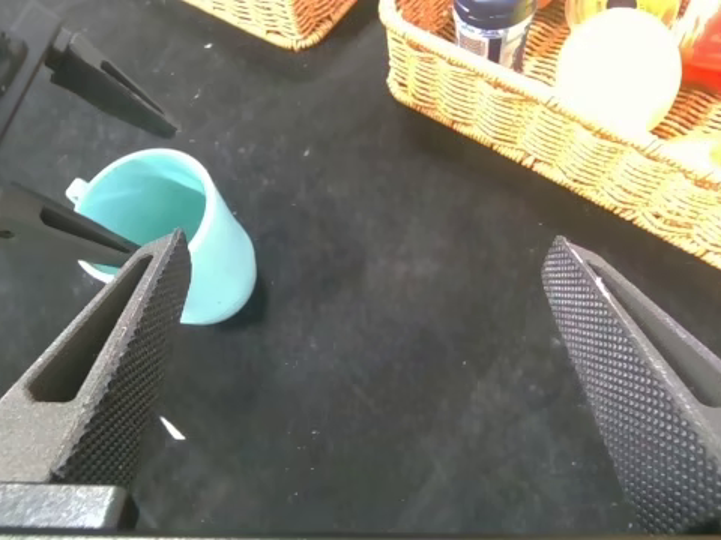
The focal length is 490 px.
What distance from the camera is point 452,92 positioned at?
12.59 inches

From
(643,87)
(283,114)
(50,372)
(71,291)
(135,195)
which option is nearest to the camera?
(50,372)

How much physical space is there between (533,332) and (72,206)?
1.130ft

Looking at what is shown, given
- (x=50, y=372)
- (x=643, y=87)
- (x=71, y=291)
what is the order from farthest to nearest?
(x=71, y=291) > (x=643, y=87) > (x=50, y=372)

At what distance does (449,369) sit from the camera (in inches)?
11.15

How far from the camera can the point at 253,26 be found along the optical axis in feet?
1.337

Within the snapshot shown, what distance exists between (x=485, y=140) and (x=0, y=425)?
319 millimetres

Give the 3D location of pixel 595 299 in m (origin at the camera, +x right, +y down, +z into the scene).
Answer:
(0.051, 0.006, 0.110)

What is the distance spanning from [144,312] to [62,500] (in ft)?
0.137

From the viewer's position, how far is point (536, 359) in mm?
280

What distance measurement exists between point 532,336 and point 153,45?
1.307 ft

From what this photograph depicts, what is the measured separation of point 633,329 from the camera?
0.100 m

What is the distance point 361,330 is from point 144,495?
16.0 centimetres

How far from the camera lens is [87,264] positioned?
0.772ft

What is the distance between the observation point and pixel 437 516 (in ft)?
0.832

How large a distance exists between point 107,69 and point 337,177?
0.513 ft

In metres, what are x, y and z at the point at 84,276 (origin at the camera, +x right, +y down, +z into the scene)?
(-0.200, 0.005, 0.340)

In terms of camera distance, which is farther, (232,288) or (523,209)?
(523,209)

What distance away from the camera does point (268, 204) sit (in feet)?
1.126

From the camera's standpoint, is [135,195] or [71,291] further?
[71,291]

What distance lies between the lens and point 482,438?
266mm

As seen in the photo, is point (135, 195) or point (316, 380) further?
point (316, 380)

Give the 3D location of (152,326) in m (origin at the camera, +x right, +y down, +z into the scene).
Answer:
(-0.045, 0.012, 0.102)
